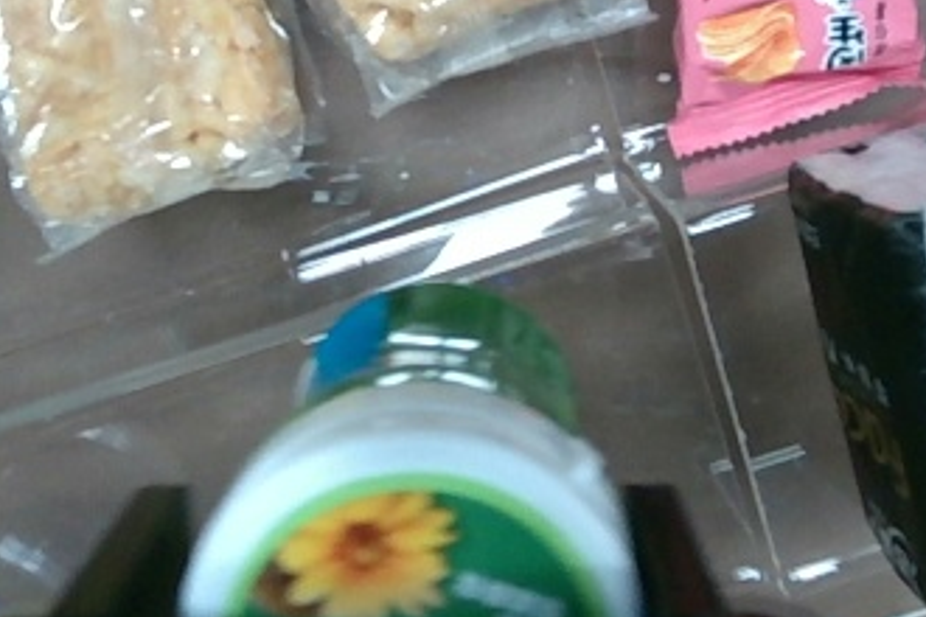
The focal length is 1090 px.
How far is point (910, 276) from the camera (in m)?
0.152
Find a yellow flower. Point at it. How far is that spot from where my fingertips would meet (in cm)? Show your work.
Where the fingertips would meet: pixel (413, 521), depth ~ 15.5 cm
Yellow flower: pixel (366, 562), depth ~ 12.0 cm
Forward = object depth - fingertip depth = 12.0 - 15.5 = -3.5 cm
Right of the fingertips ~ -0.3 cm
Down from the fingertips ~ -0.8 cm
Total distance = sqrt(forward**2 + right**2 + down**2) = sqrt((-3.5)**2 + (-0.3)**2 + (-0.8)**2) = 3.6 cm
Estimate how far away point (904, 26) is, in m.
0.224
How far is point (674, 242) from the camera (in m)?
0.284
